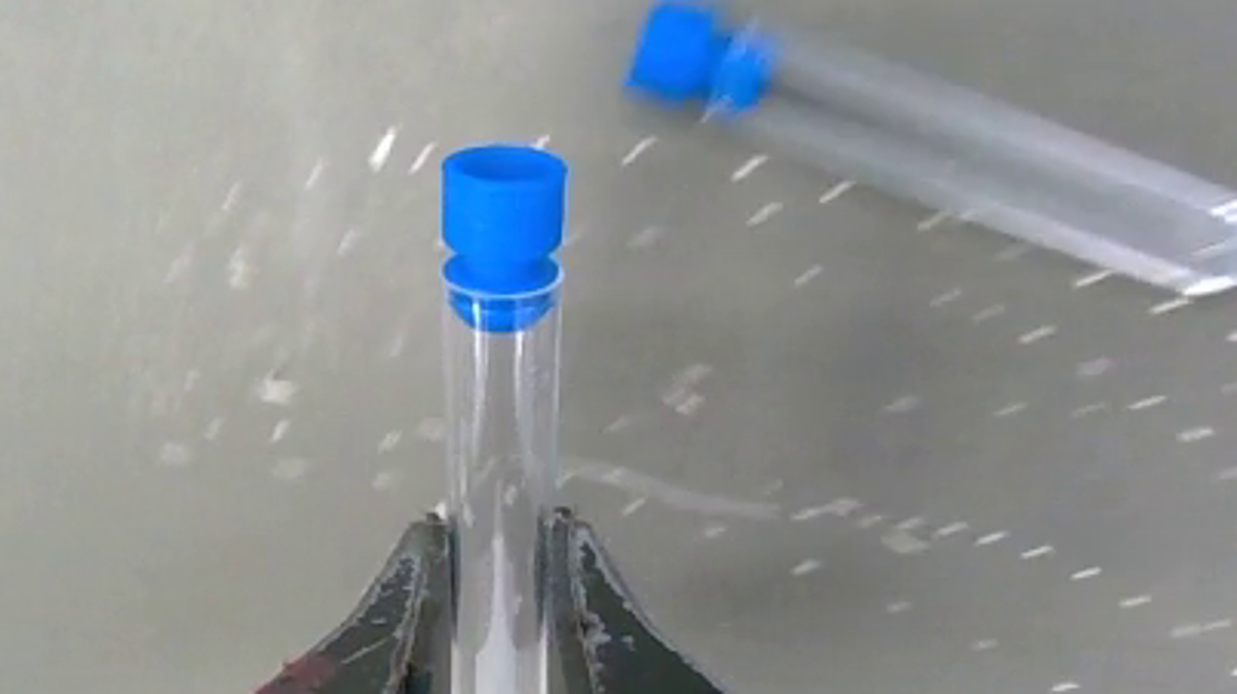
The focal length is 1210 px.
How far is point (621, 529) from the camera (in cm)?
18.7
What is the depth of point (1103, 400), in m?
0.17
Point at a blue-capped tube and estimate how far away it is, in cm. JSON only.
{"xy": [498, 188], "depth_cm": 11.5}
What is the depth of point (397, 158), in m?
0.17
